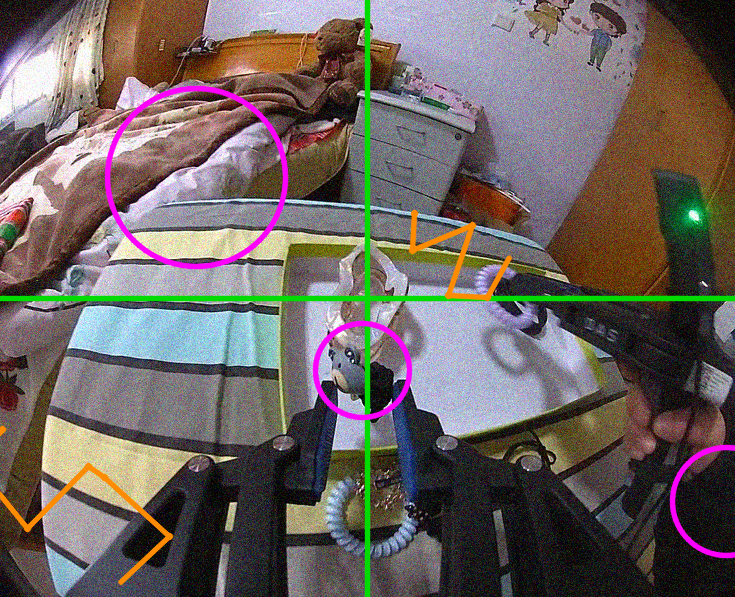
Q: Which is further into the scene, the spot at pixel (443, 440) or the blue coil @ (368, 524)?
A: The blue coil @ (368, 524), by depth.
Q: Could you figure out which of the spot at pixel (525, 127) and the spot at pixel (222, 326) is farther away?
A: The spot at pixel (525, 127) is the more distant one.
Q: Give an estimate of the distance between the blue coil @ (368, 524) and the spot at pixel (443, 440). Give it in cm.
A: Close to 9.2cm.
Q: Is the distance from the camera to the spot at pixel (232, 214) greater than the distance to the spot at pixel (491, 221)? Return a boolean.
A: False
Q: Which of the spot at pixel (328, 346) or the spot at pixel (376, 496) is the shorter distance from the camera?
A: The spot at pixel (376, 496), it seems.
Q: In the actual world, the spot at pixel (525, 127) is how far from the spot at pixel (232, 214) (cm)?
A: 132.5cm or so.
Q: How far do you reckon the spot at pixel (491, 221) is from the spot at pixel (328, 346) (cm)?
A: 112.7cm or so.
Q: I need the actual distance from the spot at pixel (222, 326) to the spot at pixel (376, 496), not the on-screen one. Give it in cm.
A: They're about 14.6cm apart.
